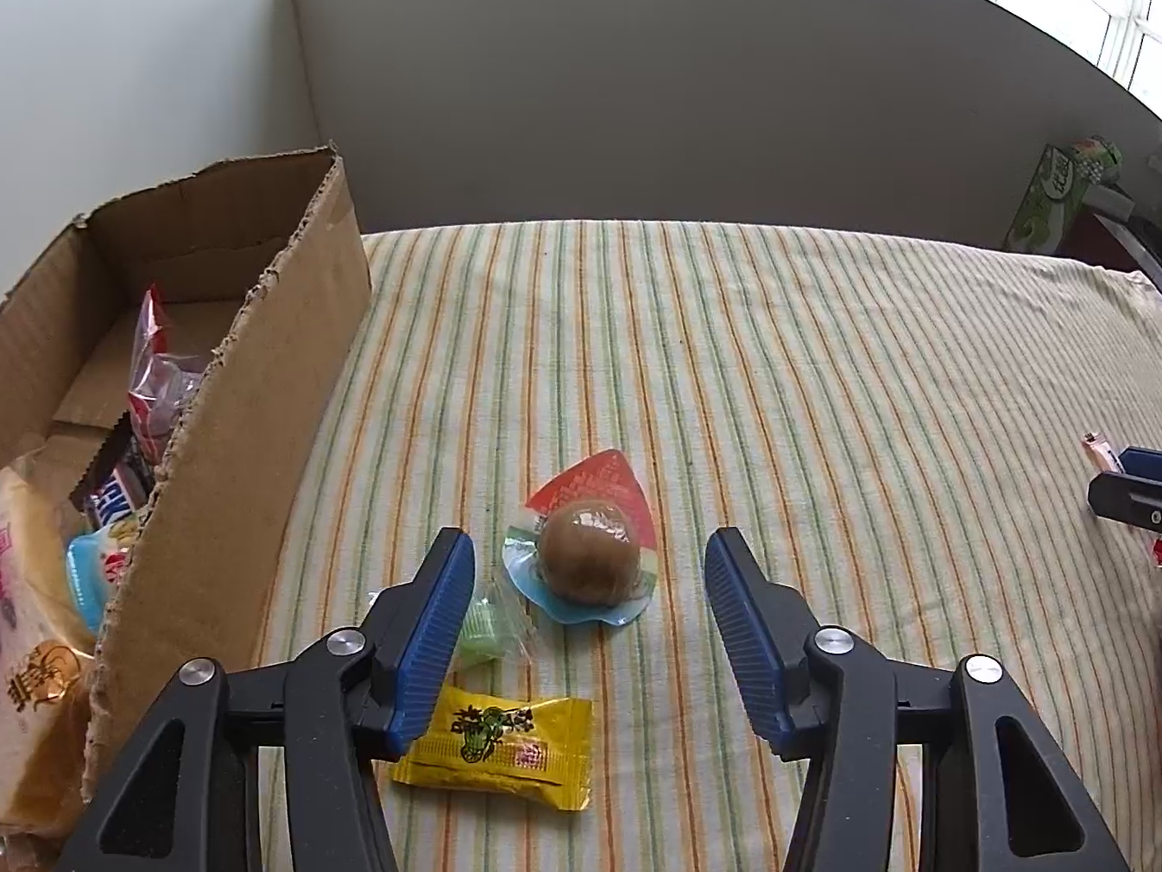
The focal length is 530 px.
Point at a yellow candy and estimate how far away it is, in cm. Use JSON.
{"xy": [482, 742], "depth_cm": 9.7}
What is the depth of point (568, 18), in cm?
47.5
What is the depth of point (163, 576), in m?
0.071
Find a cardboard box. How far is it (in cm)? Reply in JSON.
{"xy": [252, 250], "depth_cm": 18.4}
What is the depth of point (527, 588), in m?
0.123
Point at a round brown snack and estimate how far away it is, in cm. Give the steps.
Location: (588, 551)
Edge pixels: (589, 500), (589, 603)
Size in the image = 603 - 500 = 103 px
Actual size ≈ 2.5 cm
Distance from the camera = focal length · actual size / size in the image = 530 · 2.5 / 103 = 12.9 cm
